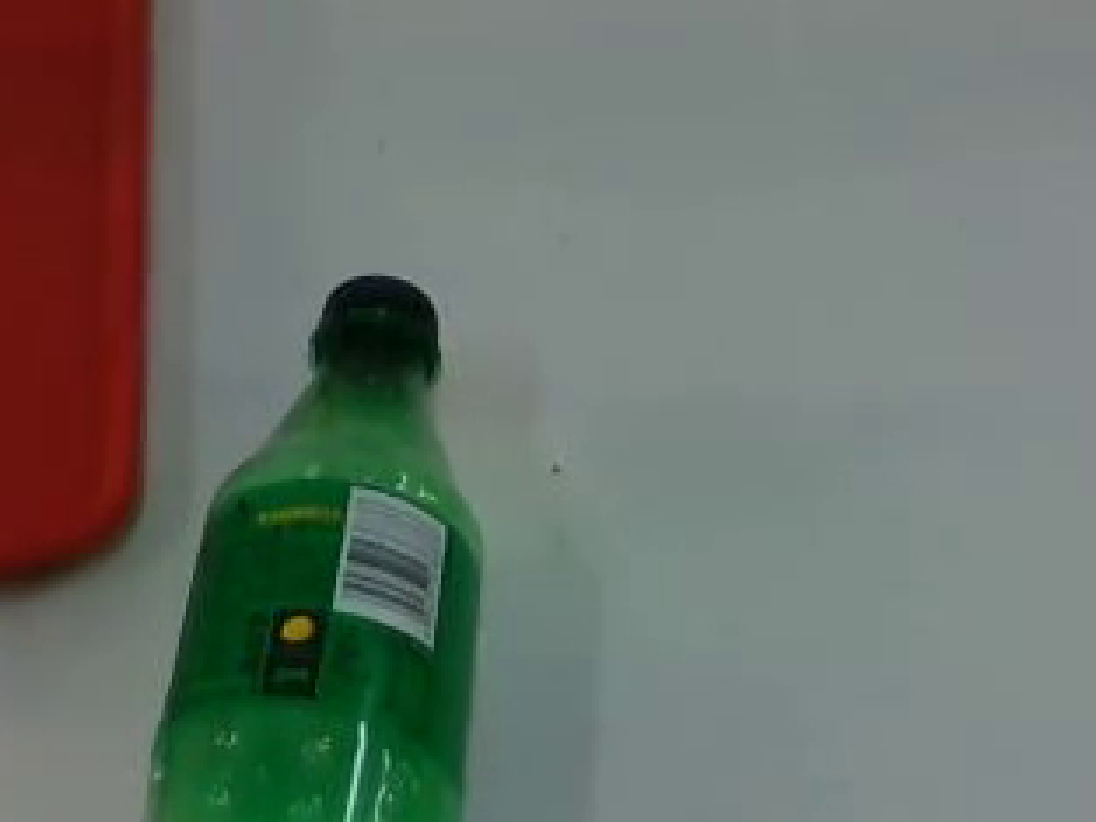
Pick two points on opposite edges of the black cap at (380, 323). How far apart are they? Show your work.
True span ~ 2.9 cm
Opposite edges: (319, 316), (437, 331)
Span in pixels = sqrt((437 - 319)**2 + (331 - 316)**2) = 119 px
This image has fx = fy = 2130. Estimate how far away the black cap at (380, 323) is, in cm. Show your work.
Distance from the camera = focal length * true span / span in pixels = 2130 * 2.9 / 119 = 51.9 cm
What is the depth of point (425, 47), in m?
0.64
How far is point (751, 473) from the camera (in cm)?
53.0
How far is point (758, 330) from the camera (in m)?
0.56
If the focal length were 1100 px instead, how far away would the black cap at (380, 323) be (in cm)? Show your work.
Distance from the camera = focal length * true span / span in pixels = 1100 * 2.9 / 119 = 26.8 cm
